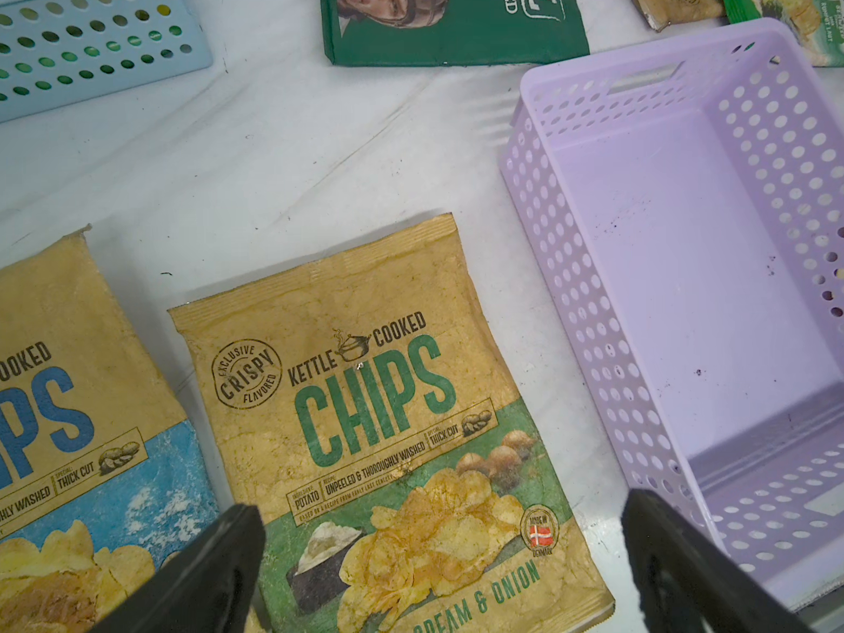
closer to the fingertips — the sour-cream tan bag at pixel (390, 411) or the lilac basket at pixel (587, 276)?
the sour-cream tan bag
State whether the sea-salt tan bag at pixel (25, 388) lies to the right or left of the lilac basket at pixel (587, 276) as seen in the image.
left
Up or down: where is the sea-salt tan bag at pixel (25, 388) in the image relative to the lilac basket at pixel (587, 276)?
down
